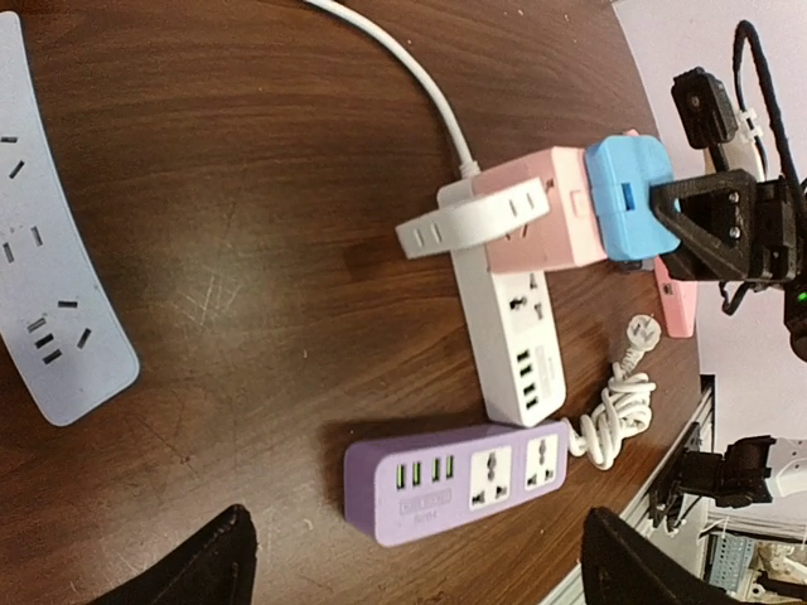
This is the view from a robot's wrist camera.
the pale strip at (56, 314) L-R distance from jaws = 0.13 metres to the left.
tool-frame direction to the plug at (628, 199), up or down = Up.
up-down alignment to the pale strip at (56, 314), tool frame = 0.04 metres up.
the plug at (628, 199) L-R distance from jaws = 0.10 metres to the right.
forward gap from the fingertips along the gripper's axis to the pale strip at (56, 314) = 0.04 metres.
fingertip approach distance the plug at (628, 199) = 0.13 metres.
